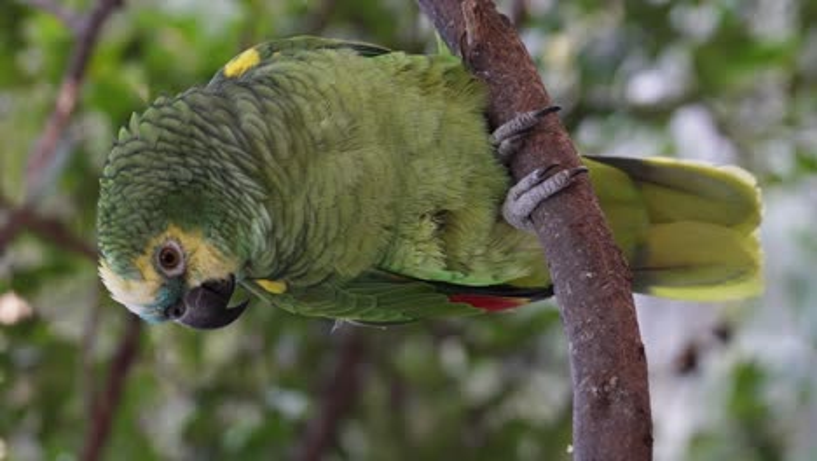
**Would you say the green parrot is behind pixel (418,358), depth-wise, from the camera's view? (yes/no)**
No

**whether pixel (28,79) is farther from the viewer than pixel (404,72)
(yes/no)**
Yes

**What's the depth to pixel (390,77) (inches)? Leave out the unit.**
27.4

